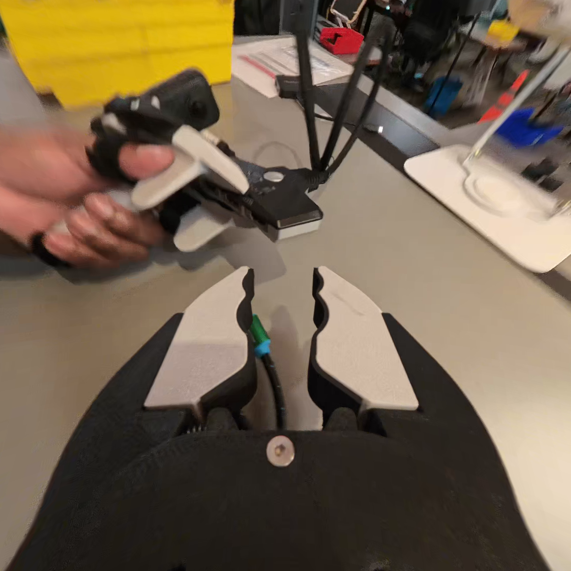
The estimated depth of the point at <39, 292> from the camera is 19.9 cm.
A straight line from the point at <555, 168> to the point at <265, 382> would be 182.0 cm long.
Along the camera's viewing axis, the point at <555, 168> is 119.4 cm out.
